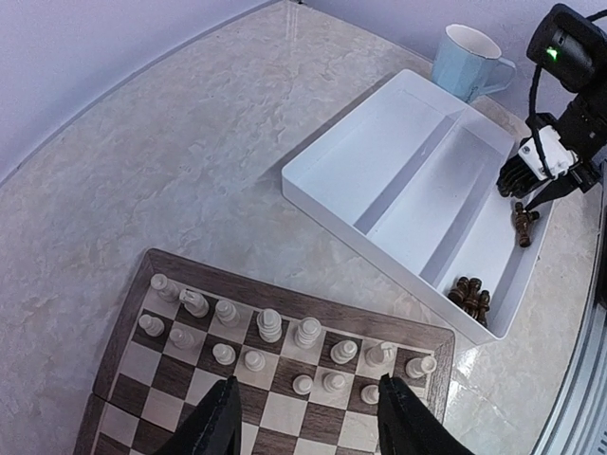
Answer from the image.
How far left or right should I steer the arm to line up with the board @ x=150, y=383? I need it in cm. Left: 12.5 cm.
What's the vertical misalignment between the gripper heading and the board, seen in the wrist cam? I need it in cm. Down: 12.6 cm.
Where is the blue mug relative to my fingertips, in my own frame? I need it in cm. Right: 20.4 cm, up: 12.7 cm and forward: 34.0 cm.
